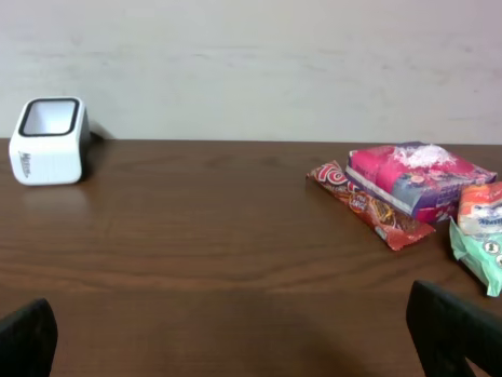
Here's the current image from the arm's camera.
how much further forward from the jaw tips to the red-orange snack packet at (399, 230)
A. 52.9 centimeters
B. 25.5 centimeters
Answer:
B
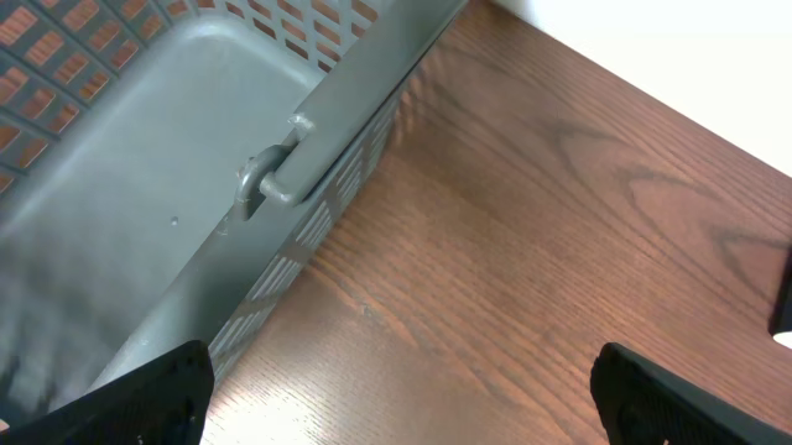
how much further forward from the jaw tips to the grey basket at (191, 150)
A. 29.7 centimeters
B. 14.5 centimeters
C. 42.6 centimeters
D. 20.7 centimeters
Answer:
A
